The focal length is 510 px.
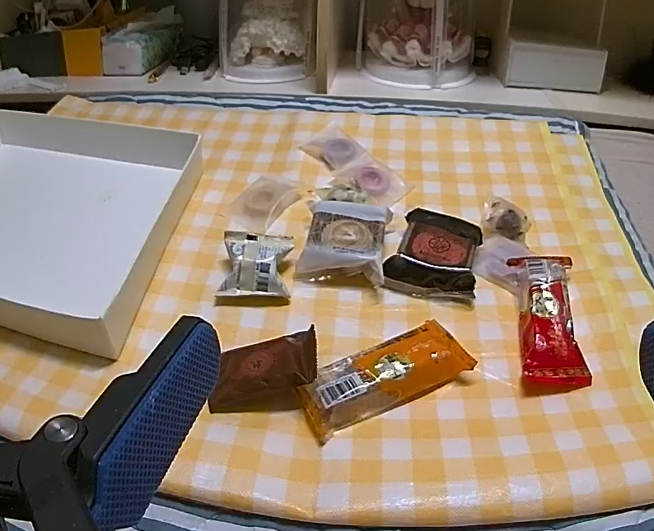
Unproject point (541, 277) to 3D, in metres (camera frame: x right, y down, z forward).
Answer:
(0.173, 0.014, 0.390)

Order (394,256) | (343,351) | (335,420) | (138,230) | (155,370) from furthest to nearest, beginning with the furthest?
(138,230) > (394,256) > (343,351) > (335,420) > (155,370)

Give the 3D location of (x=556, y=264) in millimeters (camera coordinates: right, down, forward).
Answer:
(190, 3, 397)

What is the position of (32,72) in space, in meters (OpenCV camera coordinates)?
(-0.577, -0.326, 0.801)

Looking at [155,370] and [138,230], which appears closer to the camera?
[155,370]

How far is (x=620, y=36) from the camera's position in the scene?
0.754m

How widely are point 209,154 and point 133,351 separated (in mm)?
282

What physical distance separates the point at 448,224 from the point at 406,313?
94mm

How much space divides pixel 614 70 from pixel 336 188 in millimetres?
661

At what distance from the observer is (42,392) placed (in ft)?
1.099

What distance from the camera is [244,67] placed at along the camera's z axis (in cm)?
74.1

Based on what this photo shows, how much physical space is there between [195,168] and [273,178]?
85 millimetres

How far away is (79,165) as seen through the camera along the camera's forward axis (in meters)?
0.546

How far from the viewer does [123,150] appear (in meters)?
0.549

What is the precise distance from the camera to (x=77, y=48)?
2.507 ft

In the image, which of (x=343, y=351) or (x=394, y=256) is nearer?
(x=343, y=351)

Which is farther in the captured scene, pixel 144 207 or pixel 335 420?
pixel 144 207

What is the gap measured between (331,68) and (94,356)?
1.688 feet

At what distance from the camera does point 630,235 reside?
1.560ft

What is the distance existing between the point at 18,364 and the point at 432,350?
326 mm

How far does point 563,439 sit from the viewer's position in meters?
0.307

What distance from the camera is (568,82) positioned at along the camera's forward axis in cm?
69.4

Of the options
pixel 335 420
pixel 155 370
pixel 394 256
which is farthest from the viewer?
pixel 394 256
